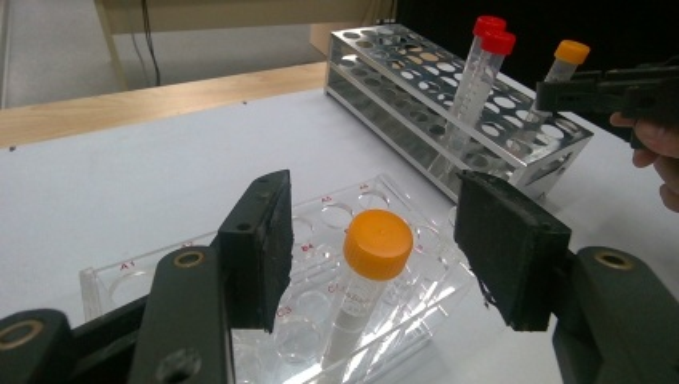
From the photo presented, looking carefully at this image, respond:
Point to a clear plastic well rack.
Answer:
[120,277]

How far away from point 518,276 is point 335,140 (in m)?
0.289

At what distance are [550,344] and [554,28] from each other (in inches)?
40.64

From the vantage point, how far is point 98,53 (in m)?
1.848

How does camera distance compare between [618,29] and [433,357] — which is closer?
[433,357]

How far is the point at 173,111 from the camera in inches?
15.09

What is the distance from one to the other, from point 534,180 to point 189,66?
1.989 metres

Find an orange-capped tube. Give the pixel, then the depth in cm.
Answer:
(377, 244), 10.5 cm

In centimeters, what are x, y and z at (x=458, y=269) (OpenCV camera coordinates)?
(5.8, 3.7, 16.8)

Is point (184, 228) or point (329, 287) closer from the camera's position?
point (329, 287)

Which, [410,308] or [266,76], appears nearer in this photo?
[410,308]

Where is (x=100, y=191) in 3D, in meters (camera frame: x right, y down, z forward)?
(-0.181, -0.001, 0.261)

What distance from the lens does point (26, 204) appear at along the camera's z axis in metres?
0.243

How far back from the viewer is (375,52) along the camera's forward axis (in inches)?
13.51

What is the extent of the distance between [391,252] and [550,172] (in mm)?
238

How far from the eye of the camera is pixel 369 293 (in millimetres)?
117

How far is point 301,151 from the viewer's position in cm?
33.0

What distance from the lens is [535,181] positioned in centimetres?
27.4

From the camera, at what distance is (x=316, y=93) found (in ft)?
1.364
